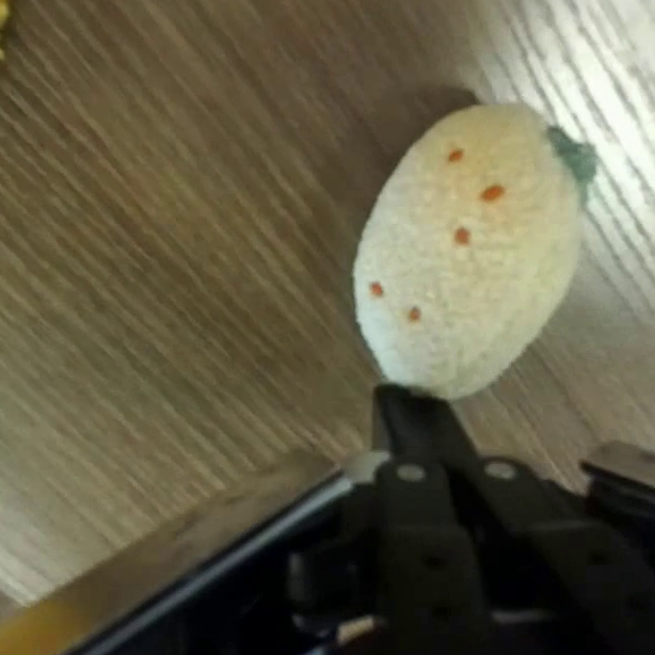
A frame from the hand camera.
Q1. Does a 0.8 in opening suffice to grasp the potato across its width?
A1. no

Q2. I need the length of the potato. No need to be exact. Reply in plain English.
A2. The estimated length of the potato is 2 in.

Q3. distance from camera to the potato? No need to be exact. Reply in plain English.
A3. The distance from the camera to the potato is 6 in.

